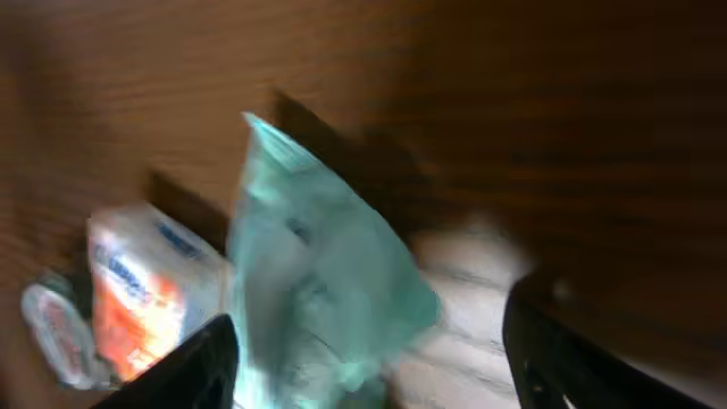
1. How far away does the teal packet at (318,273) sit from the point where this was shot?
8.1 cm, roughly.
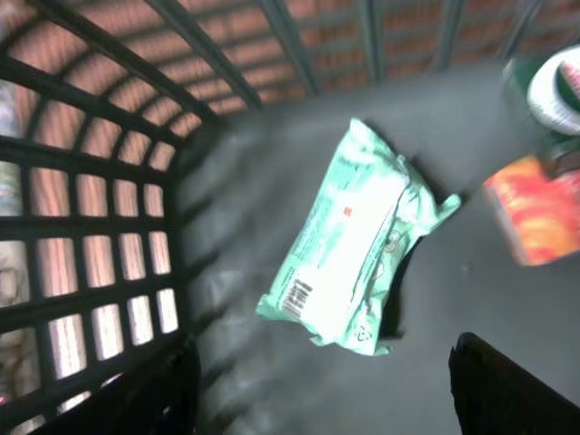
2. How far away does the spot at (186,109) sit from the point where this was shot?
22.8 cm, roughly.
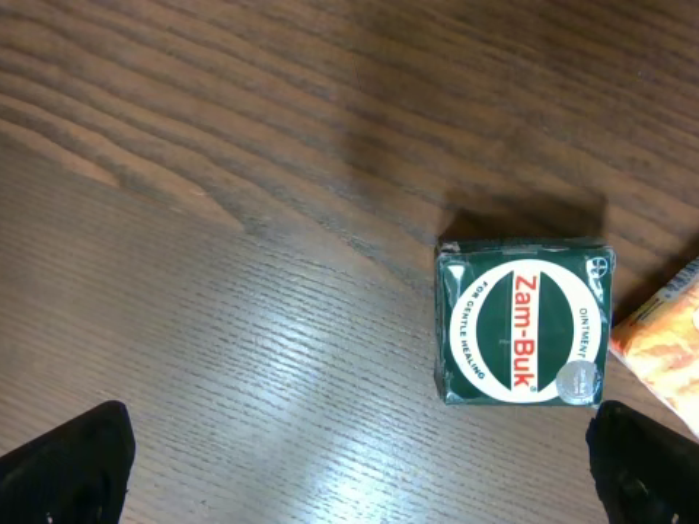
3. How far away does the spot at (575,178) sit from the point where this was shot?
18.6 cm, roughly.
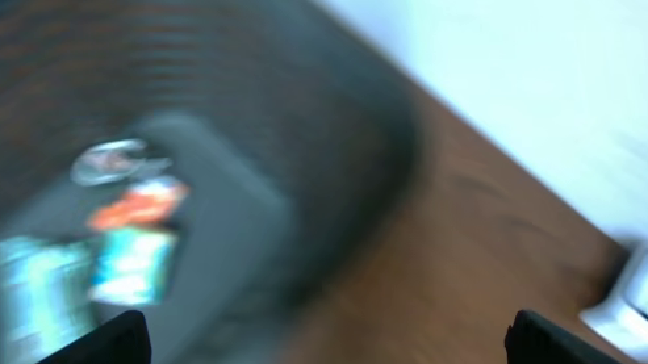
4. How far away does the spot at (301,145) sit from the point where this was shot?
40.4 cm, roughly.
